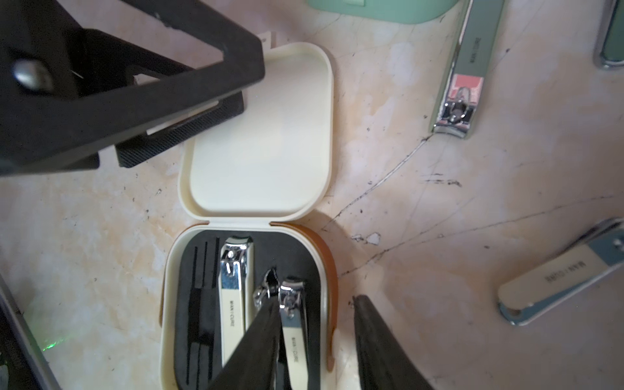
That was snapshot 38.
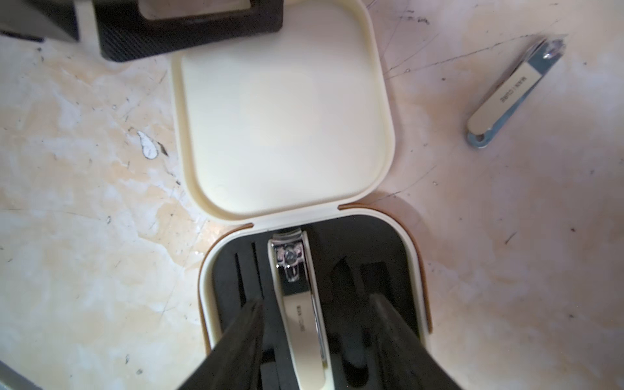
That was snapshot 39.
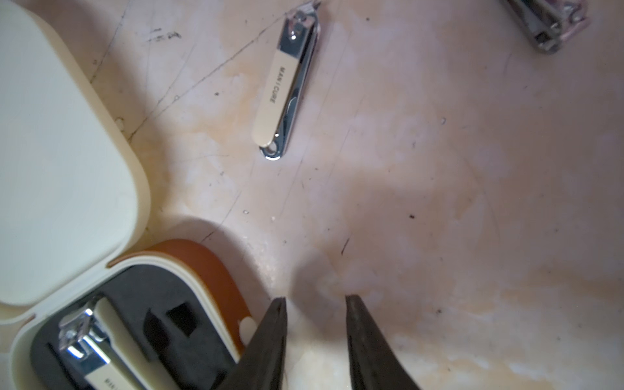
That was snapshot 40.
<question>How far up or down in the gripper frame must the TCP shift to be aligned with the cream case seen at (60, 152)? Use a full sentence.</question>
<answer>On the wrist cam picture, the cream case seen at (60, 152) is away from where the fingers aim, vertically, by 5.7 centimeters up.</answer>
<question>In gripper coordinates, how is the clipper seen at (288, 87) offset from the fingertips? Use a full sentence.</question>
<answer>To bring the fingertips to the clipper seen at (288, 87), the gripper must move 1.1 centimeters to the left, 8.3 centimeters up and 4.3 centimeters forward.</answer>
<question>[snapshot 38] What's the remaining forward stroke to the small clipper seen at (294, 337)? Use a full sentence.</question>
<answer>The axial distance from the jaws to the small clipper seen at (294, 337) is 0.6 centimeters.</answer>
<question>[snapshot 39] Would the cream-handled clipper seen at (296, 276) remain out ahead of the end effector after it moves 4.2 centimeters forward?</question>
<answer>No.</answer>
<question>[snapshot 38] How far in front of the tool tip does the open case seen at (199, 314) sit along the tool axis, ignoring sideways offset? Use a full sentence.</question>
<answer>The forward distance from the fingertips along the approach axis to the open case seen at (199, 314) is 2.6 centimeters.</answer>
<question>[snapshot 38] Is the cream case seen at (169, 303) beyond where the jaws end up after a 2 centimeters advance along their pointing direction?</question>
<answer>Yes.</answer>
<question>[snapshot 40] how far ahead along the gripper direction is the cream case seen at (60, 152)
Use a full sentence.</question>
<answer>The along-axis distance from the fingertips to the cream case seen at (60, 152) works out to 4.0 centimeters.</answer>
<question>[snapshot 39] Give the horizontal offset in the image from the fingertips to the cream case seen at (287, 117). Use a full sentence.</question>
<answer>Relative to the jaws, the side-to-side position of the cream case seen at (287, 117) is 1.4 centimeters to the left.</answer>
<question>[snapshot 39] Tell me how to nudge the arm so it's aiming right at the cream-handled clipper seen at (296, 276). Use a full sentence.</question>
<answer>To line the gripper up with the cream-handled clipper seen at (296, 276), it should move 0.8 centimeters to the left and 0.2 centimeters up.</answer>
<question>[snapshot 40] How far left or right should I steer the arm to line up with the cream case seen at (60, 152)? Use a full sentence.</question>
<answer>Centering the tool tip on the cream case seen at (60, 152) calls for a sideways translation of 12.3 centimeters to the left.</answer>
